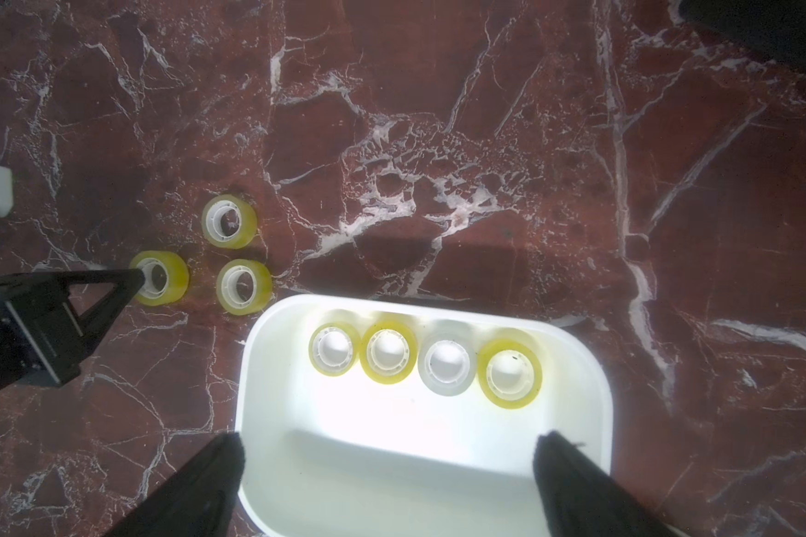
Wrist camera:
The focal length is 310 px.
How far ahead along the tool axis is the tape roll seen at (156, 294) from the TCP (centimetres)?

18.5 cm

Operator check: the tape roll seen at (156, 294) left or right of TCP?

Left

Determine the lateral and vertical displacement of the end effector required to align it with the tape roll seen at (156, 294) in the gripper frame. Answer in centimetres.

21.5 cm to the left / 5.8 cm down

